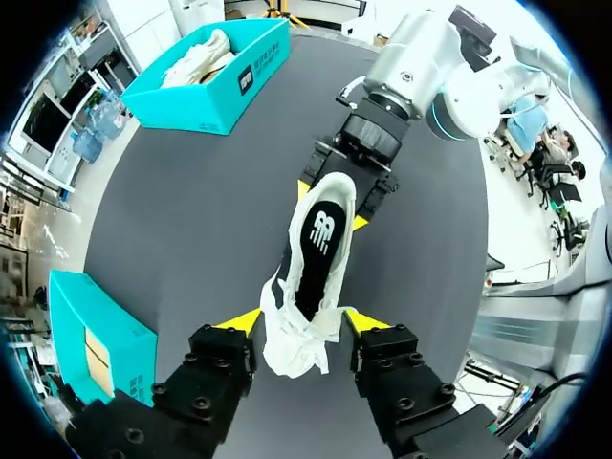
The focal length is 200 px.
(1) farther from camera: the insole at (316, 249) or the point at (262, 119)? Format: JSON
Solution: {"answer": "point at (262, 119)"}
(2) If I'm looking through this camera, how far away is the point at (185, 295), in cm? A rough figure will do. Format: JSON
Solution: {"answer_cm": 30}
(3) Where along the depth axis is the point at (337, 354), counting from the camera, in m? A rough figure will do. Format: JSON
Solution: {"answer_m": 0.30}
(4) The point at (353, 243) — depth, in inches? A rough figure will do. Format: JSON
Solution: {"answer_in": 13}
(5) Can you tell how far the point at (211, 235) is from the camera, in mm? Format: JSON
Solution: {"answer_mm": 323}
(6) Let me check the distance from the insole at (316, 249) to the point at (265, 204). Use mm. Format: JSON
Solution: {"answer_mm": 121}
